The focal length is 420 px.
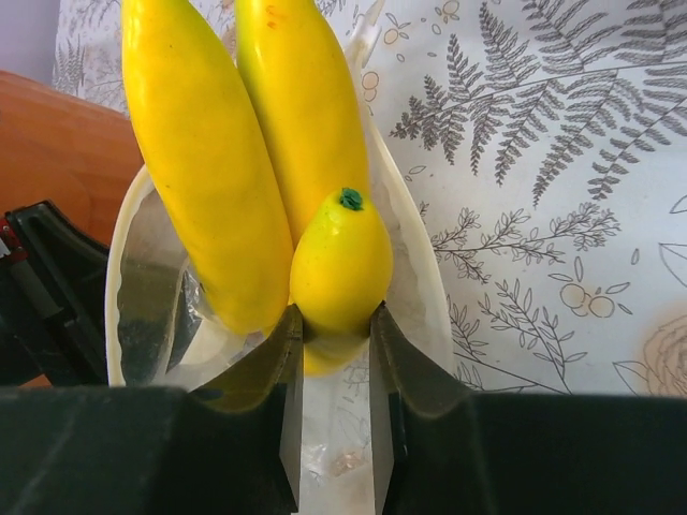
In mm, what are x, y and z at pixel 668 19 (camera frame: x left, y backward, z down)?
(-115, -148, -86)

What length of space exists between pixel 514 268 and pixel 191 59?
0.144 metres

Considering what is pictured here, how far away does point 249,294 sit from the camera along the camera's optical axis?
5.76 inches

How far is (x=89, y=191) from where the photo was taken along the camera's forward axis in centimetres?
31.1

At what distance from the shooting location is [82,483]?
0.098 feet

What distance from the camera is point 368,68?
0.230 metres

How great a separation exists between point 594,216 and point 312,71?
119mm

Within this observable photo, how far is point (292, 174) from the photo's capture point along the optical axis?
5.22 inches

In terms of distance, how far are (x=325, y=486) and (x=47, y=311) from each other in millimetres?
173

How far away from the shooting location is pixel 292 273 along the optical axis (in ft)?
0.448

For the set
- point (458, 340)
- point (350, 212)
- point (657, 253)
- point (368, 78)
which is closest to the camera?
point (350, 212)

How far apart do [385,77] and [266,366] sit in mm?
183

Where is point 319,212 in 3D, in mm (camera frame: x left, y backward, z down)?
(7, -121, -14)

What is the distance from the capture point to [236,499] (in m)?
0.060

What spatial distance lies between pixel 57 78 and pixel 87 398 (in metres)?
0.682

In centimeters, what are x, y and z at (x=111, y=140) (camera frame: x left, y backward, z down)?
(18.2, -32.7, -9.6)

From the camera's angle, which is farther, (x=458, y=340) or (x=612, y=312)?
(x=458, y=340)

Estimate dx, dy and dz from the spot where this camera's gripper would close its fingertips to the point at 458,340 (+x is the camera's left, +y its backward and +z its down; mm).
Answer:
(-55, -46, 17)

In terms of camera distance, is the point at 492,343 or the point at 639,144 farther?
the point at 492,343

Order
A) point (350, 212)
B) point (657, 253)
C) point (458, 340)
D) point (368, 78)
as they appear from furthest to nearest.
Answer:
point (368, 78) → point (458, 340) → point (657, 253) → point (350, 212)

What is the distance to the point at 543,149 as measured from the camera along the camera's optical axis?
0.173 meters

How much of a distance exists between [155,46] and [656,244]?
172 millimetres

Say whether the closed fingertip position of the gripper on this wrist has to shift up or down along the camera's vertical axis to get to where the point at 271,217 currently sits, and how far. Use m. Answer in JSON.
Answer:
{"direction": "up", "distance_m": 0.033}

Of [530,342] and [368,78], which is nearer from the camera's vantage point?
[530,342]

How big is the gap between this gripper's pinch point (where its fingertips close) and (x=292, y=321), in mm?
26

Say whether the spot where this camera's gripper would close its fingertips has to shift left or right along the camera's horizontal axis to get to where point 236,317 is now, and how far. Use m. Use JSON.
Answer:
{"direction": "left", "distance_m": 0.038}

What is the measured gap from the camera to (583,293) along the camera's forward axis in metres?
0.163
